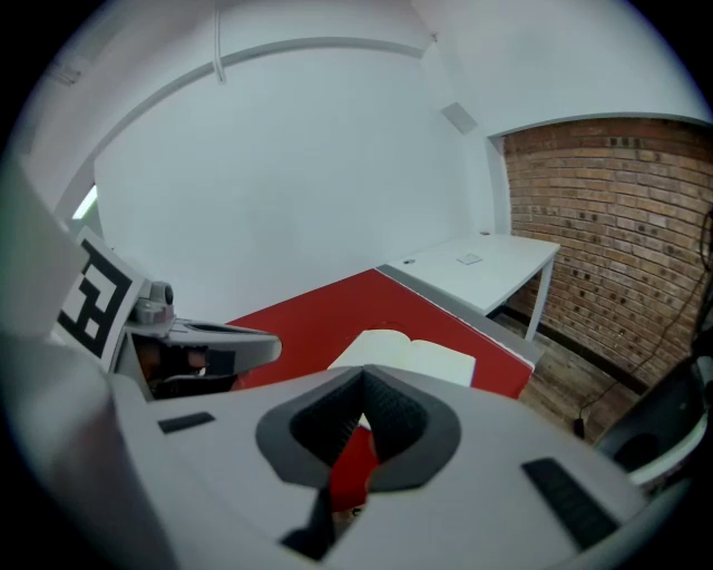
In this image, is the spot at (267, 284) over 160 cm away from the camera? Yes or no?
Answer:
No.
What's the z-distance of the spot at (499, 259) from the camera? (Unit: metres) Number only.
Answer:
0.628
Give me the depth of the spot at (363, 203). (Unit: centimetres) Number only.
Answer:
80.2
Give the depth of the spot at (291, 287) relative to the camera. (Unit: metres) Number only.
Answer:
0.819
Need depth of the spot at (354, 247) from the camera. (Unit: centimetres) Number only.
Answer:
85.9
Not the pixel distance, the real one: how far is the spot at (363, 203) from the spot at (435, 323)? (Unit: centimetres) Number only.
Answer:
65.8
